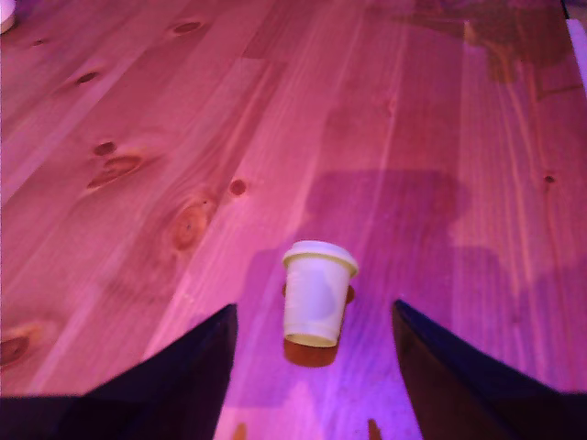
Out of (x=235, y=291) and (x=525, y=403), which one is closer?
(x=525, y=403)

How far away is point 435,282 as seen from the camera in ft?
0.702

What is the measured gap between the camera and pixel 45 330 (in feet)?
0.699

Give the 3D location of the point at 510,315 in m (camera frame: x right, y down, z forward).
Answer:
(0.104, 0.046, 0.200)

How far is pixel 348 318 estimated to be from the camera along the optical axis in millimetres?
205

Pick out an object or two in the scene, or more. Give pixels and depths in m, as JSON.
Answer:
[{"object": "coffee capsule", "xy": [318, 292], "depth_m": 0.183}, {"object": "counter", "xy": [166, 120], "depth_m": 0.319}]

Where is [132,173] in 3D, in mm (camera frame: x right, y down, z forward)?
(-108, -32, 284)

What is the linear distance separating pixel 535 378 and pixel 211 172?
0.212 meters

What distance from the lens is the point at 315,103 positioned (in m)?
0.319

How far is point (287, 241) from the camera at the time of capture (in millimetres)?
237

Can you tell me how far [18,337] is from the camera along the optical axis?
0.694 feet

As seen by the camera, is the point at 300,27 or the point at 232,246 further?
the point at 300,27

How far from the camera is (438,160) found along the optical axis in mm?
269

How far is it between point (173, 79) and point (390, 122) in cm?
18.6

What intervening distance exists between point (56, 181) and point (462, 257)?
261 millimetres

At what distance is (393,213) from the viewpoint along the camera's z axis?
0.802 ft

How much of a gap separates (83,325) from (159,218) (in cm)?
7.4

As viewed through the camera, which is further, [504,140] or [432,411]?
[504,140]
